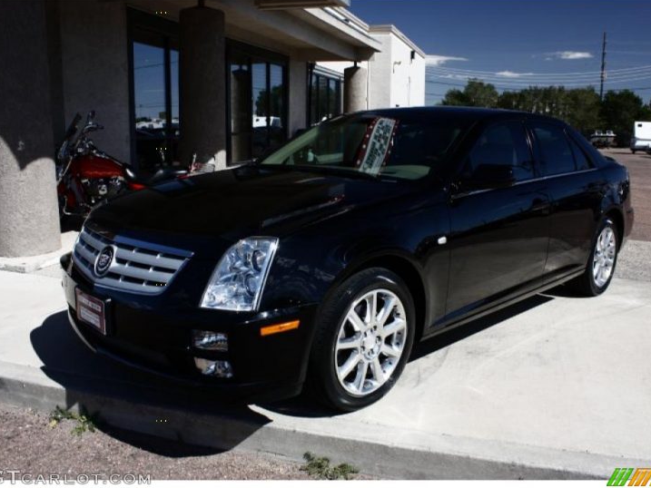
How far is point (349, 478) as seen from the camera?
119 inches

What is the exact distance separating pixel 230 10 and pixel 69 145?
5060 millimetres

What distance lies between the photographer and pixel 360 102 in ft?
66.2

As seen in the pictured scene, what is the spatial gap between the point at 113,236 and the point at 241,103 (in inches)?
504

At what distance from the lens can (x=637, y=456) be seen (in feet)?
9.81

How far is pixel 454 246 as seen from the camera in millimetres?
3723

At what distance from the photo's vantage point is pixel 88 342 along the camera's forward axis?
3.38 meters

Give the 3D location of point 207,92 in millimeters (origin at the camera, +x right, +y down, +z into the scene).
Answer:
(-1852, -2389, 10244)

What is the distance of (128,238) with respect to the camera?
3.21 m

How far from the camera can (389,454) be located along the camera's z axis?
3.03 m

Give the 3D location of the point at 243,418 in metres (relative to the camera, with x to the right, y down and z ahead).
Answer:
(-0.41, 0.87, 3.25)

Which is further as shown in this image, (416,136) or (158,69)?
(158,69)

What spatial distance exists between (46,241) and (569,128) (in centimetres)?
492

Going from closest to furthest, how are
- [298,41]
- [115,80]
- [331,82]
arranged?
[115,80] → [298,41] → [331,82]

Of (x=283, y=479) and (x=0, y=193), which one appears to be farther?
(x=0, y=193)

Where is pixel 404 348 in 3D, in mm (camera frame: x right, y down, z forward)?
(433, 574, 3562)

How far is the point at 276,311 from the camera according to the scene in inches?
113

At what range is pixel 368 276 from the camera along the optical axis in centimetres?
323

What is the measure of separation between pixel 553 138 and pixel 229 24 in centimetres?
987

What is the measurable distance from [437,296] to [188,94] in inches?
302

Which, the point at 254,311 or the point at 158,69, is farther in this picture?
the point at 158,69

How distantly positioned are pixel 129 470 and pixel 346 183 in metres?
1.88

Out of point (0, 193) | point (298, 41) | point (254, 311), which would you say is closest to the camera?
point (254, 311)
